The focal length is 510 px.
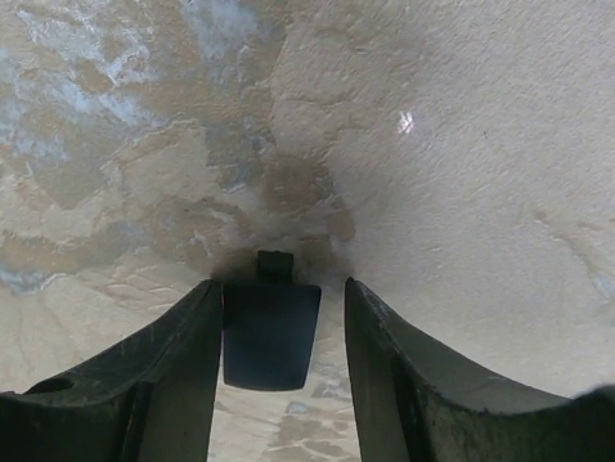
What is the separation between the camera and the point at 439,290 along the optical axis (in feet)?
0.503

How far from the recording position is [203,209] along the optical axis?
133mm

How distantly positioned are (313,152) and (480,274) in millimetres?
64

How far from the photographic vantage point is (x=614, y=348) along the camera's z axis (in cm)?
17.2

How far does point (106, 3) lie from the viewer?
0.100 m

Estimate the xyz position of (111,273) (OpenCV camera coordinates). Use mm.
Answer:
(-58, 13, 147)

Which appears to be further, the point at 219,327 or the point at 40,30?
the point at 219,327

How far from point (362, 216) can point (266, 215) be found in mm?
25

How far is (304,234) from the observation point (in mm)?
139

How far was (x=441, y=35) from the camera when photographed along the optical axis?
0.347 feet

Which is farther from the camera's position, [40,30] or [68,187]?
[68,187]

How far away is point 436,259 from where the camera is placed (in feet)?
0.477

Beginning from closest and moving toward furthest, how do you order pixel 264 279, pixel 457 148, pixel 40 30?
pixel 40 30
pixel 457 148
pixel 264 279

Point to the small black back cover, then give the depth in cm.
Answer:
(270, 344), 15.1 cm

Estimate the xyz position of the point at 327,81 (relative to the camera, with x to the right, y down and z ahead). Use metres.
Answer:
(0.004, -0.033, 0.112)

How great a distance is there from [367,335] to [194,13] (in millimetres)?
75

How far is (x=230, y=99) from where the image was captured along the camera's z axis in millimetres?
114
